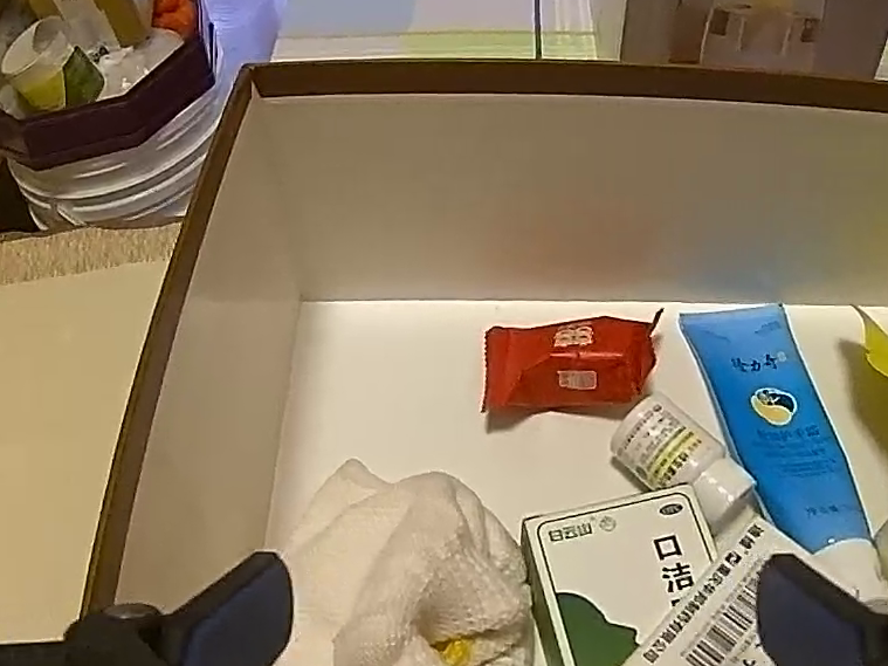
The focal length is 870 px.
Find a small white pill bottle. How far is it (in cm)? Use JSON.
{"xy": [674, 457], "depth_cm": 28.2}
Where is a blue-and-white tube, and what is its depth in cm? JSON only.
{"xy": [785, 433], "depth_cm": 30.7}
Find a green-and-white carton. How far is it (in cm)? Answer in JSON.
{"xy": [621, 609], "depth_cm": 24.5}
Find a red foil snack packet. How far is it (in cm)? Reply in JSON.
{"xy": [571, 363], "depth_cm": 30.2}
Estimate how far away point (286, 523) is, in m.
0.29
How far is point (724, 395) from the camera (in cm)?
31.9
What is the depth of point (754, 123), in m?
0.28
